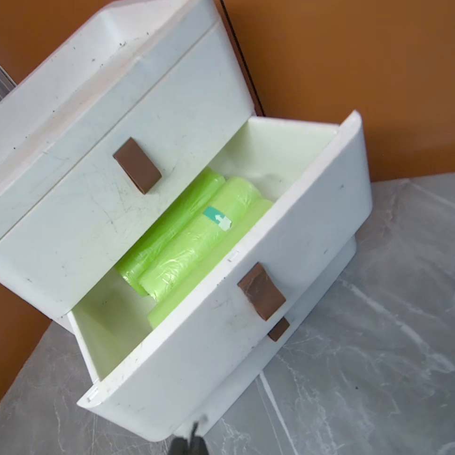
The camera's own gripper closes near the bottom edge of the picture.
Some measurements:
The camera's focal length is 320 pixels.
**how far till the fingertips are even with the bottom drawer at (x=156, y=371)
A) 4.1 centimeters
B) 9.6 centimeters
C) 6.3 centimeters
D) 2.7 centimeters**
B

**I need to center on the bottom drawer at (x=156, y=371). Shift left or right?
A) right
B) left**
B

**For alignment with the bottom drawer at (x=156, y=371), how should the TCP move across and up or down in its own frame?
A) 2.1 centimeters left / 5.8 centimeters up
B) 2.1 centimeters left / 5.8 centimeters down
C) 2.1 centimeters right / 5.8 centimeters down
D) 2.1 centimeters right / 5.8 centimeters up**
B

